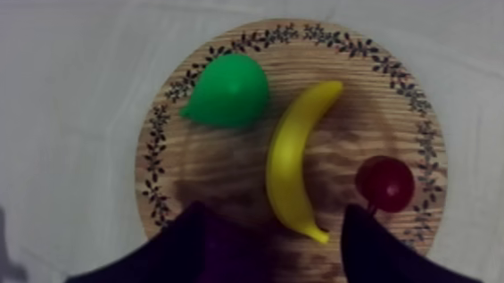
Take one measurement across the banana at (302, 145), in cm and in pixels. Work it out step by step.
Actual size ≈ 12.7 cm
Edge pixels: (295, 232), (307, 89)
Size in pixels = √((307 − 295)² + (232 − 89)²) = 144 px
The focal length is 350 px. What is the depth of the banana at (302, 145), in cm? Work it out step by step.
Depth = focal length × actual size / size in pixels = 350 × 12.7 / 144 = 30.9 cm
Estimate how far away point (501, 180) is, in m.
0.316
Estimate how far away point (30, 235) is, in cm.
34.3
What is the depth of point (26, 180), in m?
0.349
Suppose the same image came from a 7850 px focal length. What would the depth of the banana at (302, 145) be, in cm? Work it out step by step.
Depth = focal length × actual size / size in pixels = 7850 × 12.7 / 144 = 692.3 cm
